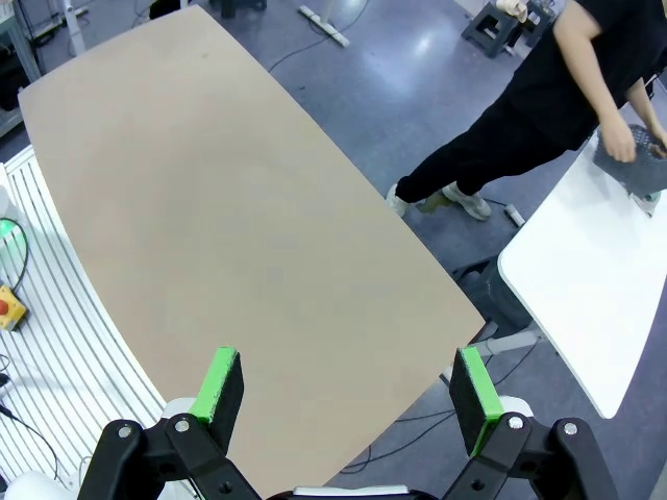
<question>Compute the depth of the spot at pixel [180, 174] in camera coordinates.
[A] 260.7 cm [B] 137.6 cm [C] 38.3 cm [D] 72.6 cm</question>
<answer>D</answer>
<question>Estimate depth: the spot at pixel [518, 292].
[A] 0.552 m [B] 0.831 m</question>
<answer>B</answer>
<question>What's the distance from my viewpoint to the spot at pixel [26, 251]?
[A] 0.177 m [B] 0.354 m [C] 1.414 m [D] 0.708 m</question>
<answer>D</answer>
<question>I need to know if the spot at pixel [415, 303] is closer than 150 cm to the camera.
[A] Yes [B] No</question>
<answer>A</answer>
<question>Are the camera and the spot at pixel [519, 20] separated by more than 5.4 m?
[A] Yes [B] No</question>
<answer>B</answer>
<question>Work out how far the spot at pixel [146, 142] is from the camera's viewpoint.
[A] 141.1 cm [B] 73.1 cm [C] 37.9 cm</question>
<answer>B</answer>
